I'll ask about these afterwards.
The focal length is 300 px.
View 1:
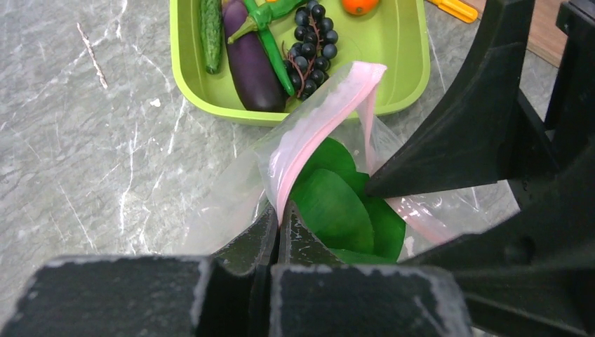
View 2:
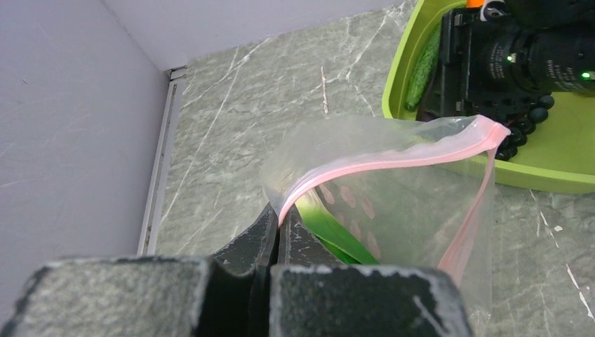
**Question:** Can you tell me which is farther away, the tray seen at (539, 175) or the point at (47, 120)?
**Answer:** the point at (47, 120)

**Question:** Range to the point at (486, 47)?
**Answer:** approx. 10.5 inches

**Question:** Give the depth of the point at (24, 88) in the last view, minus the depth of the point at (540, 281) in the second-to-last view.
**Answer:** 10.9 inches

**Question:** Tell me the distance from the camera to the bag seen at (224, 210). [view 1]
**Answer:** approx. 14.0 inches

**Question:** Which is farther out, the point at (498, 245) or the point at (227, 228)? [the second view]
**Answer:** the point at (227, 228)

